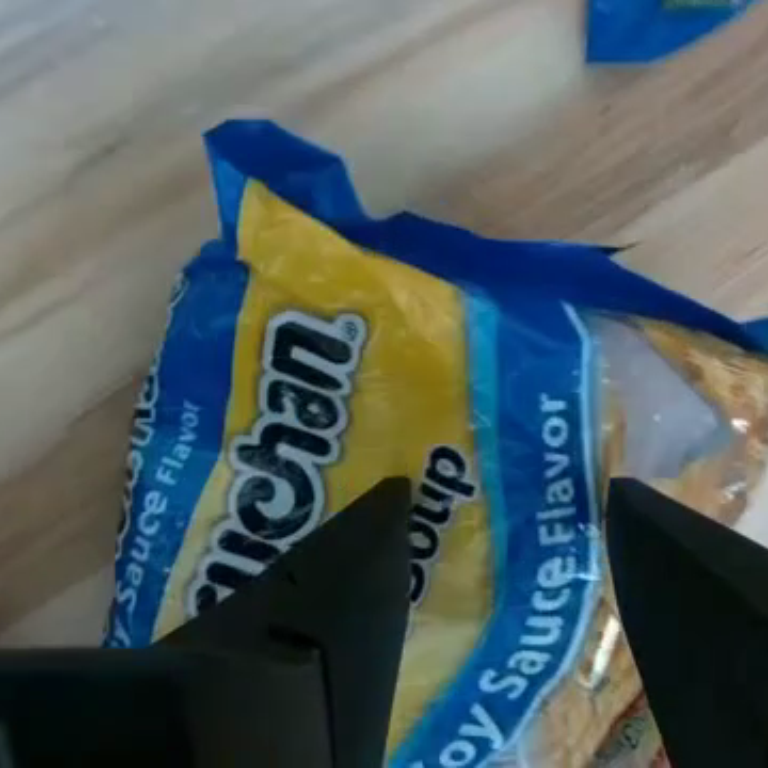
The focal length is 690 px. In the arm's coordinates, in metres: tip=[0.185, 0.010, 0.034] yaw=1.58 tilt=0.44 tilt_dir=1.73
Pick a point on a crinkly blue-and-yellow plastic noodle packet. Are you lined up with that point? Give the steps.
Crinkly blue-and-yellow plastic noodle packet: pixel (440, 491)
Spot straight below the gripper: (504, 506)
Gap right in the picture ≈ -0.010 m
Gap up in the picture ≈ 0.002 m
Picture right, in the arm's axes = (cos(yaw), sin(yaw)) = (cos(1.58), sin(1.58)) = (-0.009, 1.000)
Picture up, in the arm's axes = (-sin(yaw), cos(yaw)) = (-1.000, -0.009)
Move = gap right × picture right + gap up × picture up = -0.010 × (-0.009, 1.000) + 0.002 × (-1.000, -0.009) = (-0.002, -0.010) m
Goal = tip + move = (0.185, 0.010) + (-0.002, -0.010) = (0.183, 0.000) m
Length of the move = √((-0.002)² + (-0.010)²) = 0.010 m
Lined up (within 0.02 m)? 0.010 < 0.02, so yes
